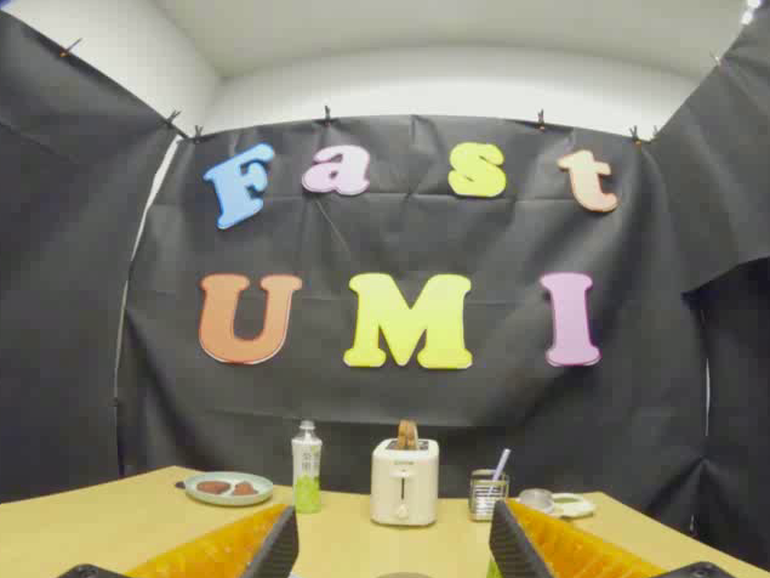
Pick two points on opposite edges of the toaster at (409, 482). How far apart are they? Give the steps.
Physical size ≈ 12.2 cm
Endpoints: (371, 482), (437, 482)
Apparent size = 437 - 371 = 66 px
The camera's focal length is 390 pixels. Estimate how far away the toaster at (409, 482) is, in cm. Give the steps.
Distance from the camera = focal length * physical size / apparent size = 390 * 12.2 / 66 = 72.1 cm
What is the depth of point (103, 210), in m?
0.923
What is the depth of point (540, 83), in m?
1.283
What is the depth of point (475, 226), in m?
1.085
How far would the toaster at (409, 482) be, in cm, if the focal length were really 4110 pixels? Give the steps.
Distance from the camera = focal length * physical size / apparent size = 4110 * 12.2 / 66 = 759.7 cm
